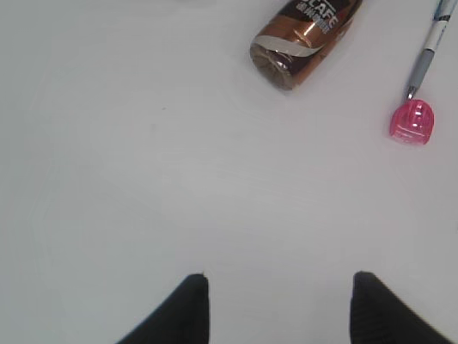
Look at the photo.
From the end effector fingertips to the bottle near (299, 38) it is 28.7 centimeters.
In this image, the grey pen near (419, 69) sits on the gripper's right.
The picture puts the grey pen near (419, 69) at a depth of 41.1 centimeters.
